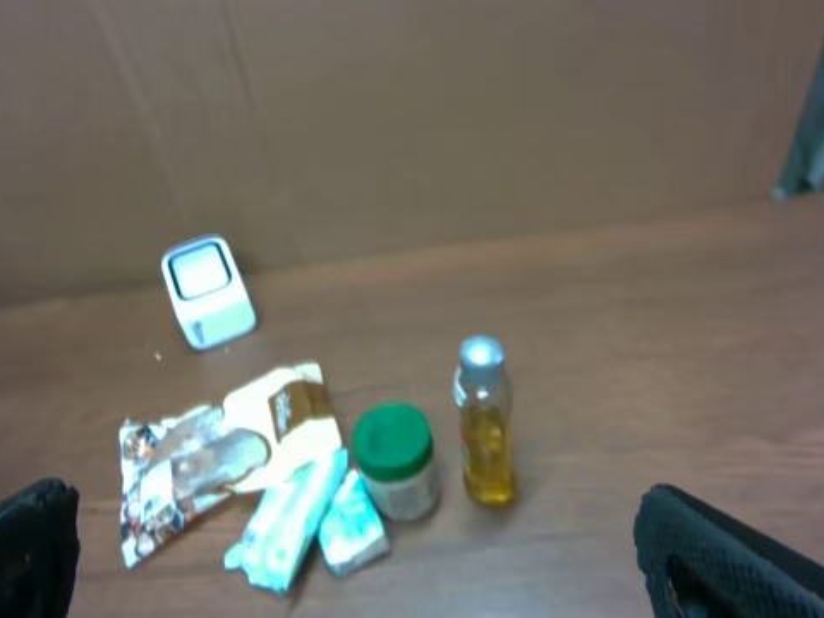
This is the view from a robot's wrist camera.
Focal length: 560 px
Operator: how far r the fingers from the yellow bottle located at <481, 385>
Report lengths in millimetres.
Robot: 322 millimetres
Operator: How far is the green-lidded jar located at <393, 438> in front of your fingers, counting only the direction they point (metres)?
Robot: 0.30 metres
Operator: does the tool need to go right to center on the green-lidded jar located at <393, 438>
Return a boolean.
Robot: true
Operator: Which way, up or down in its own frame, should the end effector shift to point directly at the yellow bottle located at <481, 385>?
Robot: down
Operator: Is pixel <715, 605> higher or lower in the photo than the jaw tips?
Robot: lower
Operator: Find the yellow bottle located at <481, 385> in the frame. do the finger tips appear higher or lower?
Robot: lower
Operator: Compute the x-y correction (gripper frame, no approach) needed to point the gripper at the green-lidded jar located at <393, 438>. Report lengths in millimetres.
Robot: right 17 millimetres; down 214 millimetres
